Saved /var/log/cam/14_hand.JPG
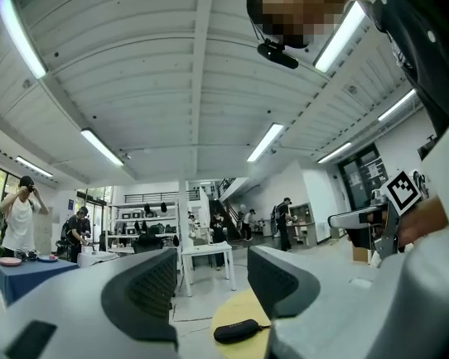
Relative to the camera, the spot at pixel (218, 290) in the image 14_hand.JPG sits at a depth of 5.6 feet.
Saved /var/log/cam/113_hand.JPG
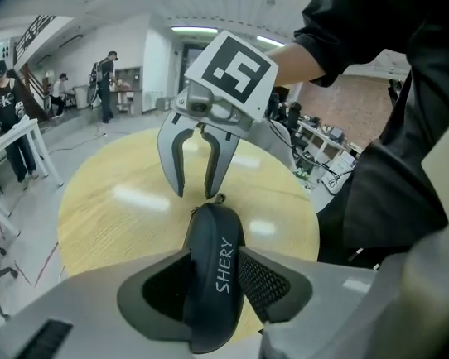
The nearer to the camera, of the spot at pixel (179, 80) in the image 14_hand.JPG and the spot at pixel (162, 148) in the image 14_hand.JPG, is the spot at pixel (179, 80) in the image 14_hand.JPG.
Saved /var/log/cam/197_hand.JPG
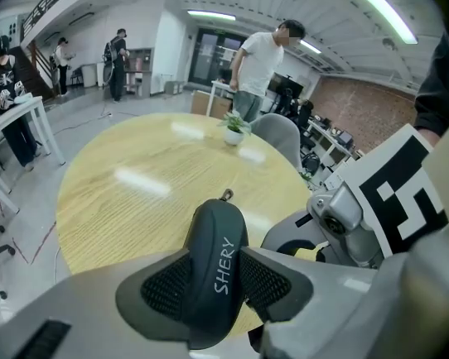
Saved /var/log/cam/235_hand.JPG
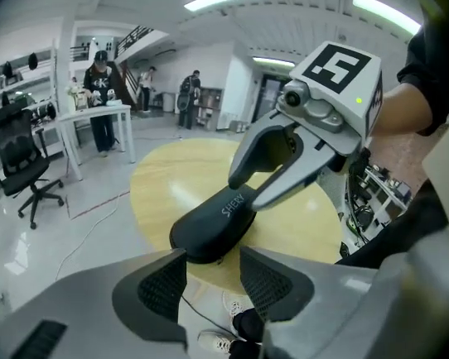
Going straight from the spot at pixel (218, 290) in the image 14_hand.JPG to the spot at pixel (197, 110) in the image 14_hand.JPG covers 9.7 feet.
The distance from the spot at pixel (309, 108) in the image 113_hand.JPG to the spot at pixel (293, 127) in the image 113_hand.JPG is 7.5 feet.
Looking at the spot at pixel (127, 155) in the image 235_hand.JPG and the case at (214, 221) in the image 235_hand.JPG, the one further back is the spot at pixel (127, 155) in the image 235_hand.JPG.
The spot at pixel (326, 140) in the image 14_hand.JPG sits 10.8 feet from the camera.
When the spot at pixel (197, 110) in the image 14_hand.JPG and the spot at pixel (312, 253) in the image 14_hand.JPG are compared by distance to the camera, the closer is the spot at pixel (197, 110) in the image 14_hand.JPG.
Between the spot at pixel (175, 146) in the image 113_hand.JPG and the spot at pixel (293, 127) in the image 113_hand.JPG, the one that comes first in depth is the spot at pixel (175, 146) in the image 113_hand.JPG.
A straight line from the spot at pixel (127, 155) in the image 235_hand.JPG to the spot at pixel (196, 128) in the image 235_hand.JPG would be 8.5 feet long.
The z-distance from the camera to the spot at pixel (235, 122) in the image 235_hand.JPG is 14.5 feet.
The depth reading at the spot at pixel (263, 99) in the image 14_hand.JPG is 6.2 feet.
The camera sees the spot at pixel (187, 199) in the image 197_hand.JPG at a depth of 0.6 feet.
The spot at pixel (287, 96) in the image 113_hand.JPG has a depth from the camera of 14.4 feet.
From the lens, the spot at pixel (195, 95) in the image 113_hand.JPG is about 0.4 feet away.
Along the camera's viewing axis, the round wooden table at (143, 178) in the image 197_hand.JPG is 0.6 feet out.
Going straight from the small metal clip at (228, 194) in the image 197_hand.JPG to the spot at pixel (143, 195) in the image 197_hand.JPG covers 0.4 feet.
